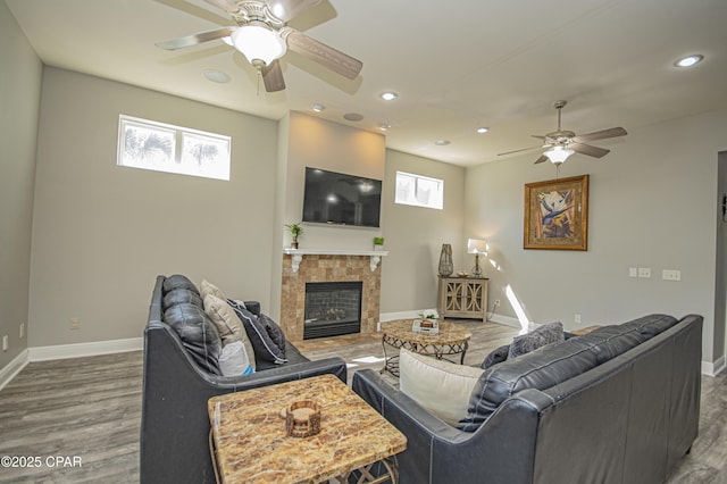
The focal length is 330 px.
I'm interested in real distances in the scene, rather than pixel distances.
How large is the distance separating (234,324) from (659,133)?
542 cm

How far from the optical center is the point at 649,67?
9.77 ft

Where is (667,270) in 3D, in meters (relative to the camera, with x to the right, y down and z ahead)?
(3.76, 0.36, 4.11)

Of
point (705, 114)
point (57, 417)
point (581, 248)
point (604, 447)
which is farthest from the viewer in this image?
point (581, 248)

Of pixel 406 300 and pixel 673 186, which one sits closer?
pixel 673 186

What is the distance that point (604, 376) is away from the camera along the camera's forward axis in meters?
1.19

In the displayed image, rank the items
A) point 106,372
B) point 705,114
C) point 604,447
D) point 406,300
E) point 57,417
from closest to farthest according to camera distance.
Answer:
point 604,447 < point 57,417 < point 106,372 < point 705,114 < point 406,300

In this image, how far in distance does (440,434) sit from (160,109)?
14.9 ft

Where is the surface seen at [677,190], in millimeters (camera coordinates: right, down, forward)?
(3845, -633, 4059)

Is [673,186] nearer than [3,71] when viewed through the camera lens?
No

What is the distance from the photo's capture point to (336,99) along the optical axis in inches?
155

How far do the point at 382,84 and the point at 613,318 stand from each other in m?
4.39

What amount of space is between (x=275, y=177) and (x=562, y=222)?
4456mm

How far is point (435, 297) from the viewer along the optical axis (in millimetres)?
6453

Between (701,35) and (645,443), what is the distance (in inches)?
117

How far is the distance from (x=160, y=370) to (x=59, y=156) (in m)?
3.47

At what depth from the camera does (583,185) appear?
4.93 metres

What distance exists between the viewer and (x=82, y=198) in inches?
142

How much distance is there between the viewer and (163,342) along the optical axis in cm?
143

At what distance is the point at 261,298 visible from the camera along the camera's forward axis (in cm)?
467

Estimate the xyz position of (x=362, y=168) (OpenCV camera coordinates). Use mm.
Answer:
(-9, -1103, 4992)

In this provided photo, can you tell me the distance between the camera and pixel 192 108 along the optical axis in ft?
13.8

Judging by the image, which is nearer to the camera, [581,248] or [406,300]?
[581,248]
